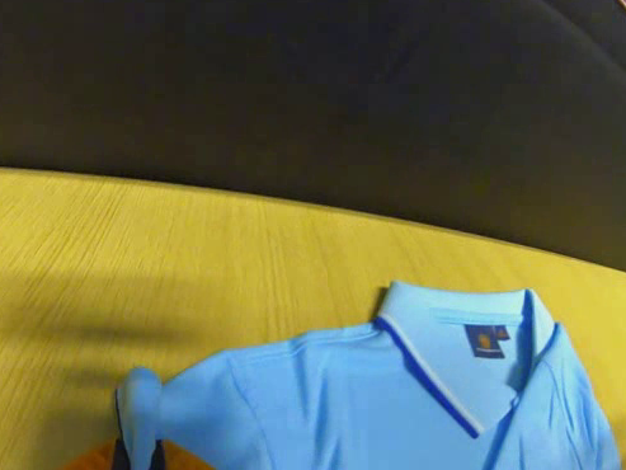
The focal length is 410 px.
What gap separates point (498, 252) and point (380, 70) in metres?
0.236

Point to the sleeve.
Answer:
(137, 407)

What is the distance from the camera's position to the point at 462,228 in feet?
1.242

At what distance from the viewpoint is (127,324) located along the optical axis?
0.190m

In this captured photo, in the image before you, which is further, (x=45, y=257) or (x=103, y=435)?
(x=45, y=257)

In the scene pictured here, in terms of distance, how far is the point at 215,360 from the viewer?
189mm

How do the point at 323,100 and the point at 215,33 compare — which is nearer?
the point at 215,33

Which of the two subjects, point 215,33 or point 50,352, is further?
point 215,33

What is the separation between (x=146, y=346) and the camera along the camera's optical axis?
18.4cm

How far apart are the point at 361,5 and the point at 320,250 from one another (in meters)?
0.188

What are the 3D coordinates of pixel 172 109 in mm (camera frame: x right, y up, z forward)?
(-87, 96, 251)

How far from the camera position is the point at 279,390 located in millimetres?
188

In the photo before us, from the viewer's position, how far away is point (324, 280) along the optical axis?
0.892 ft

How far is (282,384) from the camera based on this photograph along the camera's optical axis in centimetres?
19.2

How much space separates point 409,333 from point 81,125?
270 millimetres

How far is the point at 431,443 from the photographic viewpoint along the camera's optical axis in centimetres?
18.0

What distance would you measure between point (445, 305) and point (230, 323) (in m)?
0.155

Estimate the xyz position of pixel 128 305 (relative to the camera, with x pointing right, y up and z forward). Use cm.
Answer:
(-9.7, -4.3, 20.1)
